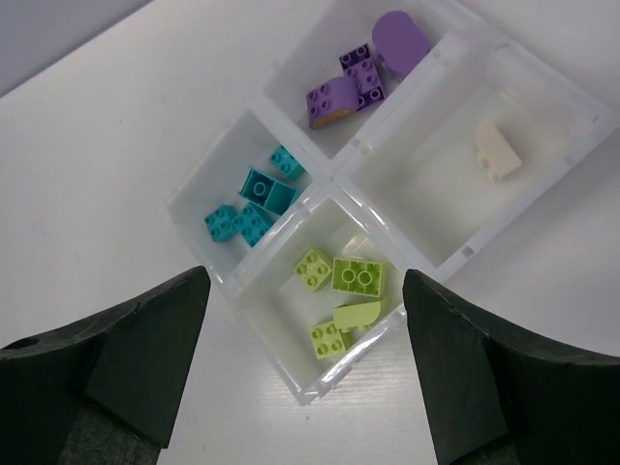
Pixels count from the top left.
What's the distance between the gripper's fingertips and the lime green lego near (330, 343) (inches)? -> 9.2
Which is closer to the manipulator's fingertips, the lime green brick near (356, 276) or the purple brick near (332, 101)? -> lime green brick
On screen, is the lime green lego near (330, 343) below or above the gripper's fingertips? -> below
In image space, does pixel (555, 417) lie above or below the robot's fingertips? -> below
